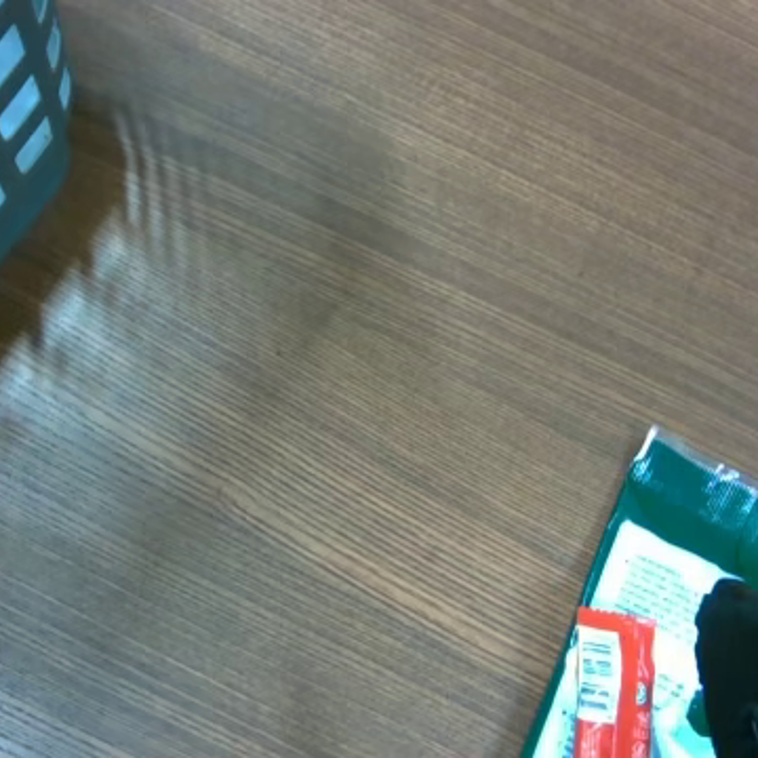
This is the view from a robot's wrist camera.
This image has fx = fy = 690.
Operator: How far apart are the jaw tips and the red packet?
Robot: roughly 22.4 centimeters
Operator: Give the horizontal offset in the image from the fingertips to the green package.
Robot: 15.4 centimeters right or so.
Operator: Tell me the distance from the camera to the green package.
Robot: The green package sits about 29.3 centimeters away.
